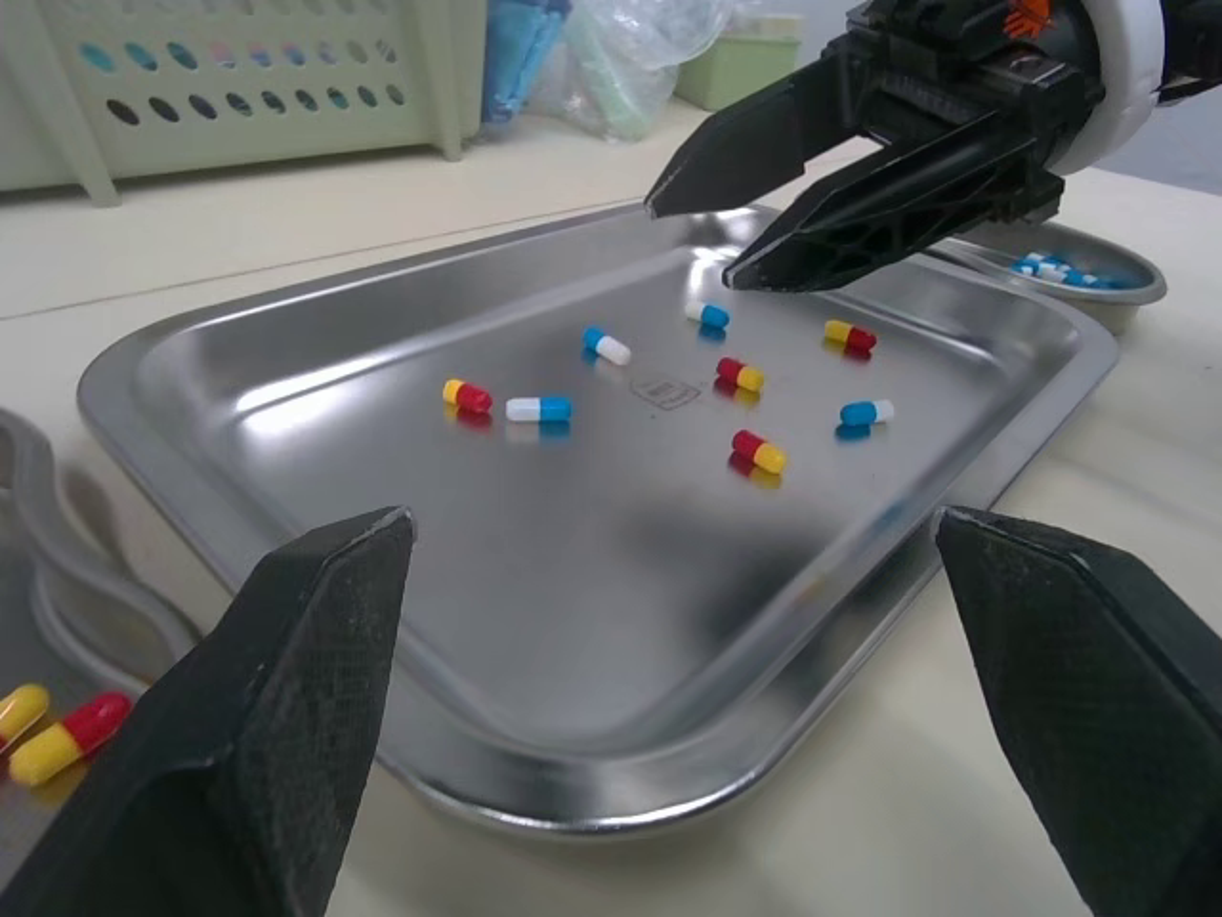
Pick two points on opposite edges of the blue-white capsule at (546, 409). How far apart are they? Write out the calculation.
Physical span ≈ 2.0 cm
Edge pixels: (506, 409), (569, 409)
Span in the image = 569 − 506 = 63 px
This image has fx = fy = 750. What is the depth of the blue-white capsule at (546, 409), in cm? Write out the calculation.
Distance = focal length × physical span ÷ span in the image = 750 × 2.0 ÷ 63 = 23.8 cm
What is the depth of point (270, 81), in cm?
41.6
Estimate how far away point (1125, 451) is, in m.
0.27
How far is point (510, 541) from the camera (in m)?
0.20
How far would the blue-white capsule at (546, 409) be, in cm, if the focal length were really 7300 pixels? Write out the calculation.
Distance = focal length × physical span ÷ span in the image = 7300 × 2.0 ÷ 63 = 231.7 cm
